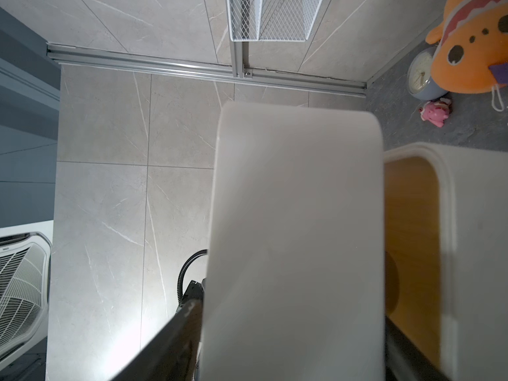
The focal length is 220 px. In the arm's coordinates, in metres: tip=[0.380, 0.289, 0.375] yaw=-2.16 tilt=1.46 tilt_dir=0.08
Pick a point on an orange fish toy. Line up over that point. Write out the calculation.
Orange fish toy: pixel (493, 34)
Spot straight below the gripper: (394, 311)
Gap right in the picture: about -0.020 m, ignoring height (the point only appears right of the landing spot because of the viewpoint)
Gap up in the picture: about 0.274 m
Picture right, in the arm's axes = (cos(yaw), sin(yaw)) = (cos(-2.16), sin(-2.16)) = (-0.556, -0.831)
Picture up, in the arm's axes = (-sin(yaw), cos(yaw)) = (0.831, -0.556)
Move = gap right * picture right + gap up * picture up = -0.020 * (-0.556, -0.831) + 0.274 * (0.831, -0.556) = (0.239, -0.136) m
Target = tip + move = (0.380, 0.289) + (0.239, -0.136) = (0.619, 0.153) m
Distance to move = sqrt(0.239^2 + (-0.136)^2) = 0.275 m
Lined up before the move (within 0.02 m)? 0.275 >= 0.02, so no
